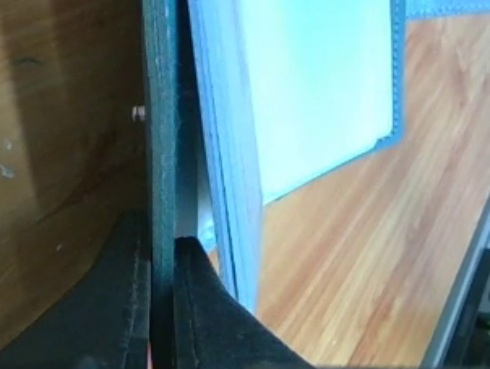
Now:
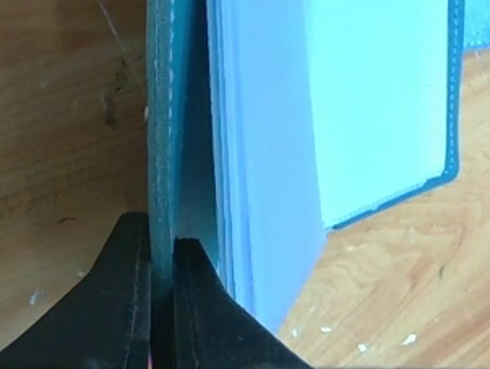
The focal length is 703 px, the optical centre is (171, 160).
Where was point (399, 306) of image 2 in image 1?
hidden
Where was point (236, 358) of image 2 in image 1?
on the gripper
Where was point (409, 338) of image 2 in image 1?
hidden
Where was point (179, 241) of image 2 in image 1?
on the gripper
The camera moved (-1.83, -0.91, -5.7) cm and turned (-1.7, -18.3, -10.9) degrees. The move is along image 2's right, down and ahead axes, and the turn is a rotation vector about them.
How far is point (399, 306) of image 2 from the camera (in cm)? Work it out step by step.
In image 1: hidden, so can't triangulate
Estimated depth: about 23.2 cm
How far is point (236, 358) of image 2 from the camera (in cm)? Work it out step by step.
In image 1: it moves with the camera, so can't triangulate
Estimated depth: about 8.2 cm
